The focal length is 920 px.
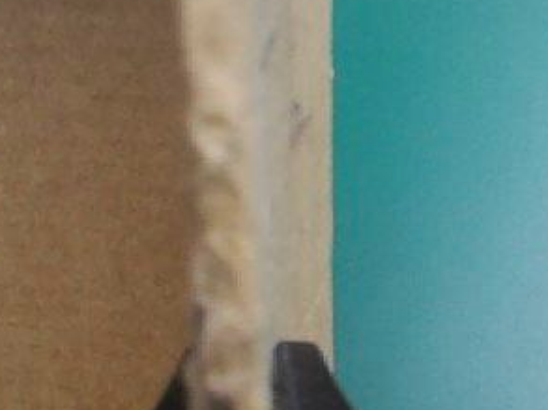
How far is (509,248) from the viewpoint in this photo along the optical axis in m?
0.418

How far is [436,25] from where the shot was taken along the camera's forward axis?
488mm

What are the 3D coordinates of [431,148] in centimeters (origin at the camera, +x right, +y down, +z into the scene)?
(7.7, -2.8, 45.3)

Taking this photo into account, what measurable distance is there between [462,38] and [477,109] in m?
0.046

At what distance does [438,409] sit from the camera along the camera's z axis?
1.286 ft

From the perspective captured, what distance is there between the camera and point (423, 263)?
425 millimetres

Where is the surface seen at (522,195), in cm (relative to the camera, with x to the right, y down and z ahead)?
(11.4, -0.5, 42.9)

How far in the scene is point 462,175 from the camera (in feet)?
1.449

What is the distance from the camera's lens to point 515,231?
0.422m

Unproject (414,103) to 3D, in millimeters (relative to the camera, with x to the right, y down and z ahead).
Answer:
(71, -51, 468)

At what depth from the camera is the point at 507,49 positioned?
0.469 metres

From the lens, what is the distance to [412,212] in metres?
0.439

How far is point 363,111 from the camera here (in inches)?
18.63
